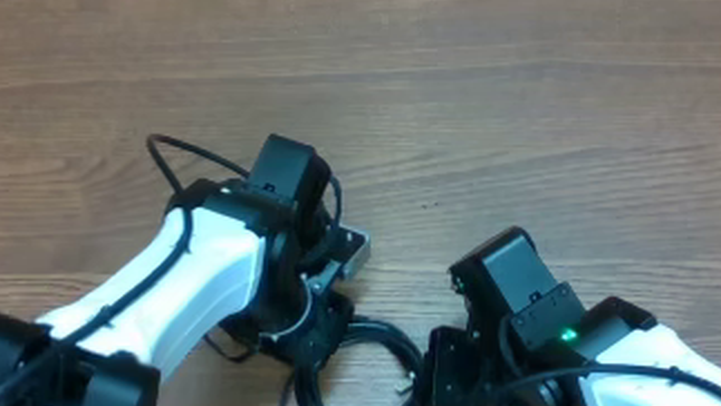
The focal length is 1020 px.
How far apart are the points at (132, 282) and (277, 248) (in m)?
0.135
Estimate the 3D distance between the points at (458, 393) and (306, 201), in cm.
18.8
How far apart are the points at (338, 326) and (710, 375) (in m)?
0.331
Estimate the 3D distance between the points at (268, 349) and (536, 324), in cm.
23.5
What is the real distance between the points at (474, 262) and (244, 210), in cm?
16.4
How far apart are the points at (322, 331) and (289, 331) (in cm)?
3.1
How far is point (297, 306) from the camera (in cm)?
78.5
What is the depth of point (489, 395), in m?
0.765
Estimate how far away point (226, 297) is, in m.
0.619
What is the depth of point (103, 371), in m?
0.478
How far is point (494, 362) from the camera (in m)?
0.752
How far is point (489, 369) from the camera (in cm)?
75.6
